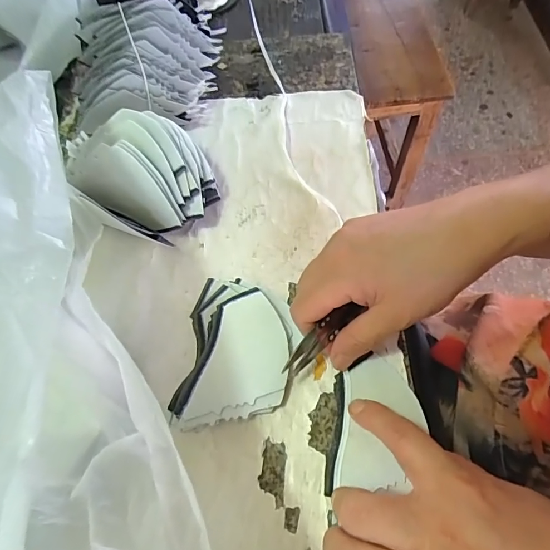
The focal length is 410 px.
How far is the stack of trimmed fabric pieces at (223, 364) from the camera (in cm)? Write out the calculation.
Opposite edges: (211, 278), (211, 424)
True size ~ 10.3 cm
Size in pixels = 424 - 278 = 146 px
Distance from the camera = focal length * true size / size in pixels = 410 * 10.3 / 146 = 28.9 cm
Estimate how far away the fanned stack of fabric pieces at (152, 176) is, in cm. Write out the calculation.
Opposite edges: (81, 132), (182, 227)
True size ~ 11.2 cm
Size in pixels = sqrt((182 - 81)**2 + (227 - 132)**2) = 139 px
Distance from the camera = focal length * true size / size in pixels = 410 * 11.2 / 139 = 33.0 cm
